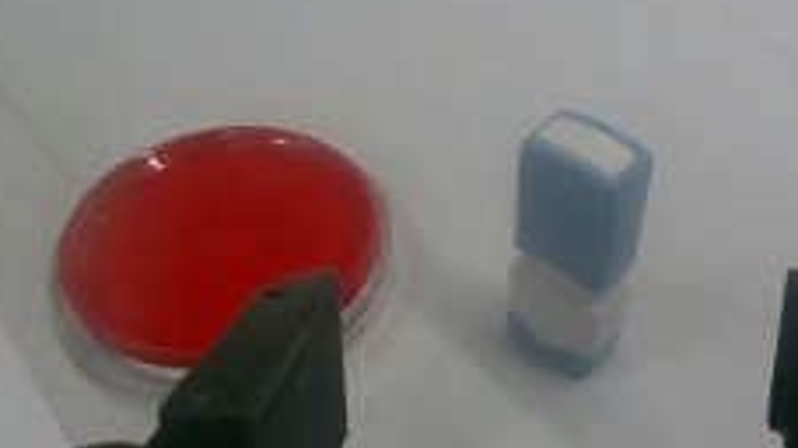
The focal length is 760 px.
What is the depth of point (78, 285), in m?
0.174
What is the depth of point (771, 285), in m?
0.200
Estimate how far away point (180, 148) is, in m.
0.203
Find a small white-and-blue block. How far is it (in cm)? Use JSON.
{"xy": [582, 166], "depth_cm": 13.9}
